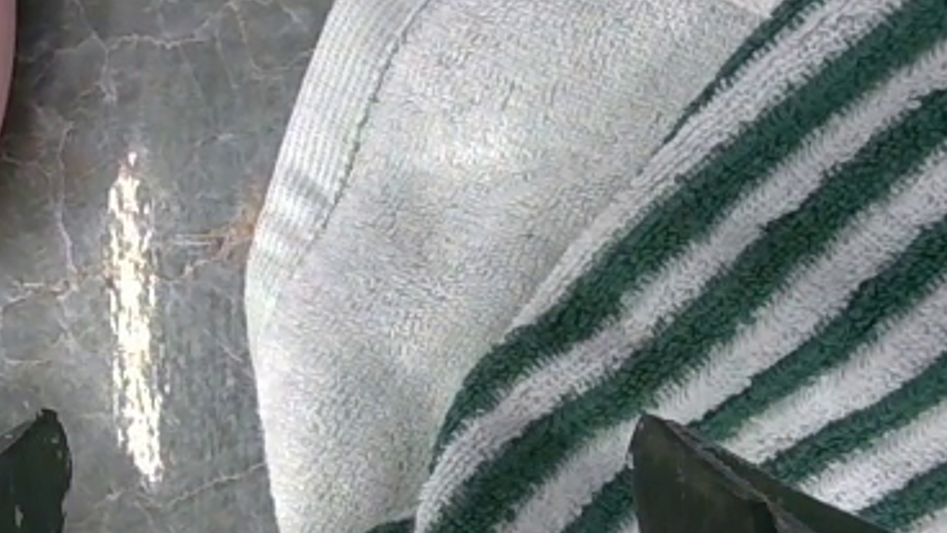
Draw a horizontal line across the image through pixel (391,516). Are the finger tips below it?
No
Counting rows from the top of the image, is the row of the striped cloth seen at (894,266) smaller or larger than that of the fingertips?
Smaller
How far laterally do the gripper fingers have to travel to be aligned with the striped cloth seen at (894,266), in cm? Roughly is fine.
Right: 9 cm
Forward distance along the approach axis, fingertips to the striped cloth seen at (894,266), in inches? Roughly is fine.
1 in
